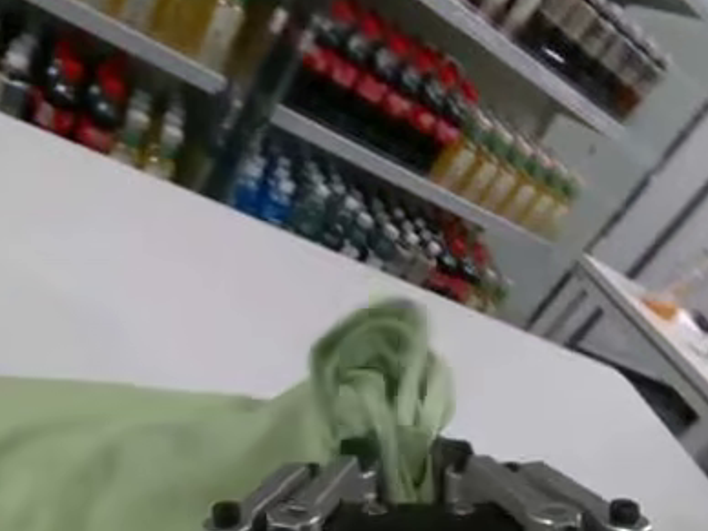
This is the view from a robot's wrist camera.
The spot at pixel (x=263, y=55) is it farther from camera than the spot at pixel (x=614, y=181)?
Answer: no
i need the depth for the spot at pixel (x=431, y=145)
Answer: about 1.45m
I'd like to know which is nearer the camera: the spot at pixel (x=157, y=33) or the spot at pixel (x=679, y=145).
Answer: the spot at pixel (x=157, y=33)
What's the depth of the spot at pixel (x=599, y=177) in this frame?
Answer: about 1.64m
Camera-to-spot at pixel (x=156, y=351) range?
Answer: about 0.37m
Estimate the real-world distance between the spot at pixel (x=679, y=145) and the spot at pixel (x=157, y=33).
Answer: about 1.23m
